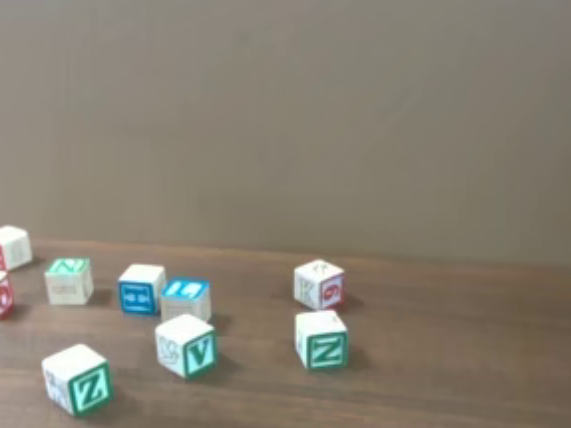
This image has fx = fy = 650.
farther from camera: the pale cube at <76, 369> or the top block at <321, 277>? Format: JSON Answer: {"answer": "top block"}
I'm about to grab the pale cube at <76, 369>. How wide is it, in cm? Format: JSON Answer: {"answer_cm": 4.3}
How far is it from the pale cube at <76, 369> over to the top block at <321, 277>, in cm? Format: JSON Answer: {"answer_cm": 20.7}
